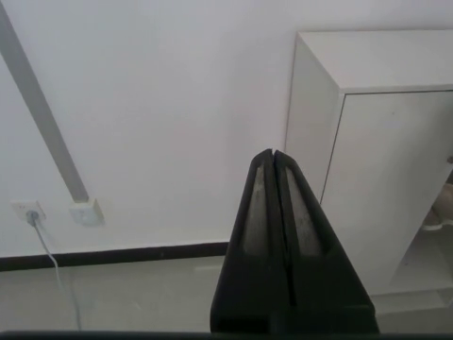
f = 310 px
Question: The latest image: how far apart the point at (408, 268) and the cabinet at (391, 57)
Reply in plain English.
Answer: Going straight from the point at (408, 268) to the cabinet at (391, 57) covers 72.5 centimeters.

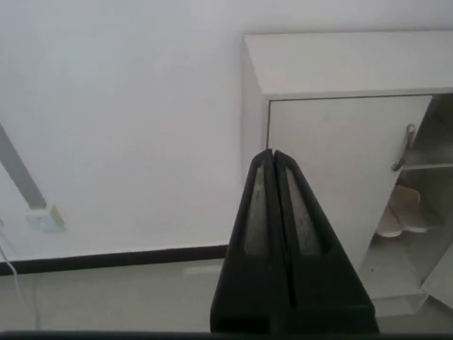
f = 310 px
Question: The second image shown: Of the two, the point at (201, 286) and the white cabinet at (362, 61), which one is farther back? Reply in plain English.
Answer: Between the white cabinet at (362, 61) and the point at (201, 286), the one that lies farther from the camera is the point at (201, 286).

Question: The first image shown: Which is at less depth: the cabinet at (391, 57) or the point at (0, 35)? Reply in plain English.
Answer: For the cabinet at (391, 57) versus the point at (0, 35), closer to the camera is the cabinet at (391, 57).

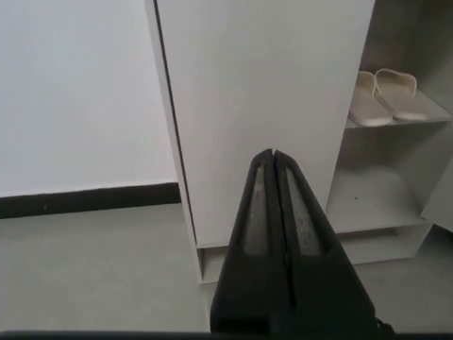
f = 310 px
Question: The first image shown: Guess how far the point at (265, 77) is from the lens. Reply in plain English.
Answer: The camera sees the point at (265, 77) at a depth of 75.0 centimeters.

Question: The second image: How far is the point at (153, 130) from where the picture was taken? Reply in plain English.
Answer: From the lens, the point at (153, 130) is about 81.8 centimeters away.

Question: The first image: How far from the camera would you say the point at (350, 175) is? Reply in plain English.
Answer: The picture puts the point at (350, 175) at a depth of 58.3 centimeters.

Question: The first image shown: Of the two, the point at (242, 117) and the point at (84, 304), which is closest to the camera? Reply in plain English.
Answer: Of the point at (242, 117) and the point at (84, 304), the shallower in depth is the point at (242, 117).

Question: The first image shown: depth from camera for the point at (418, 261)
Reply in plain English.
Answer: The point at (418, 261) appears at a camera distance of 97.3 centimeters.

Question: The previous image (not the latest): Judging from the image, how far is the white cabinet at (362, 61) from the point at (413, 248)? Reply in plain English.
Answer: From the white cabinet at (362, 61) to the point at (413, 248) it is 70.6 centimeters.

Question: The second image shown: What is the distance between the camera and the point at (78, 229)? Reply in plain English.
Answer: The distance from the camera to the point at (78, 229) comes out to 104.0 centimeters.

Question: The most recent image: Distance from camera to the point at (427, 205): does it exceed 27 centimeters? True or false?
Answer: True

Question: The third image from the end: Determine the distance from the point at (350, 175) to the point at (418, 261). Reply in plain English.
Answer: The direct distance between the point at (350, 175) and the point at (418, 261) works out to 63.0 centimeters.

